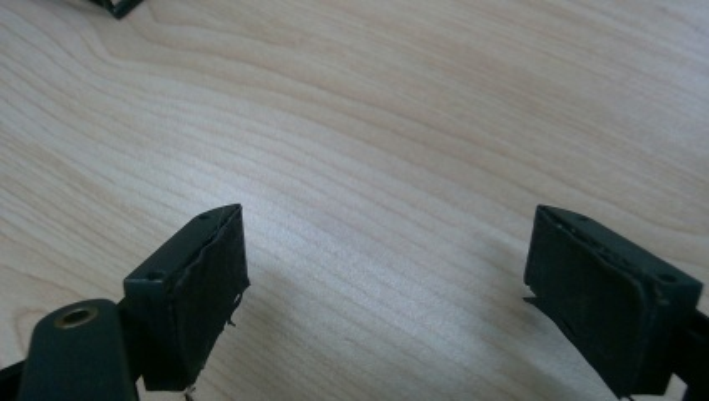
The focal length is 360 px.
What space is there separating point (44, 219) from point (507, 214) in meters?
0.155

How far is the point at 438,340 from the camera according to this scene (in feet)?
0.334

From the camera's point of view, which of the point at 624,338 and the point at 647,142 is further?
the point at 647,142

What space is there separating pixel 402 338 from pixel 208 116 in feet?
0.345

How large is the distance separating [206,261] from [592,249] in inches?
3.03

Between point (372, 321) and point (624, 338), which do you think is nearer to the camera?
point (624, 338)

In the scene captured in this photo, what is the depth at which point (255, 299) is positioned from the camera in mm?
109

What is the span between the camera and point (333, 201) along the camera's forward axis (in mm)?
121

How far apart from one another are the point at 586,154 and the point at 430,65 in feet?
0.211

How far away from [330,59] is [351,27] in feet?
0.064

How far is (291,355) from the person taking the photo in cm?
10.2

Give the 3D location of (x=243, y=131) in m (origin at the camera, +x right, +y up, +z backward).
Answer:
(-0.040, 0.026, -0.134)

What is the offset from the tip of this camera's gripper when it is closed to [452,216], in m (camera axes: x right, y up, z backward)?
(0.023, 0.003, -0.004)

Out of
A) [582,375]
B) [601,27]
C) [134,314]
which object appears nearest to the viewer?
[134,314]

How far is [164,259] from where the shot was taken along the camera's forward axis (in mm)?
67

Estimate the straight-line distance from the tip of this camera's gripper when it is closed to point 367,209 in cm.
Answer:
1.0

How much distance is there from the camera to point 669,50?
0.139 meters

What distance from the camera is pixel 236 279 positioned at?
0.303 ft

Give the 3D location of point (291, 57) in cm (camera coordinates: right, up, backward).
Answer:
(-2.5, 5.9, -14.7)

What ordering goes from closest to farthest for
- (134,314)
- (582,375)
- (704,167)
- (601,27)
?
(134,314)
(582,375)
(704,167)
(601,27)

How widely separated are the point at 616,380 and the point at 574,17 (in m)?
0.143

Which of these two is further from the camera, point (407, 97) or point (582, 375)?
point (407, 97)

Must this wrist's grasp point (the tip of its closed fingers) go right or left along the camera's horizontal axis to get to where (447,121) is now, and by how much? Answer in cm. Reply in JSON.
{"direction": "right", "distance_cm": 2.5}

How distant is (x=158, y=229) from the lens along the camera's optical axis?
0.119 metres

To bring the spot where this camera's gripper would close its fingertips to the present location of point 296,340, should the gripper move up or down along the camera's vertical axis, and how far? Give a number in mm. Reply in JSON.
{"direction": "down", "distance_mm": 31}

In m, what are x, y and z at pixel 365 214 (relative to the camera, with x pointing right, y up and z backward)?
(0.004, -0.004, -0.118)

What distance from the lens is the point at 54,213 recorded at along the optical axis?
0.405 ft
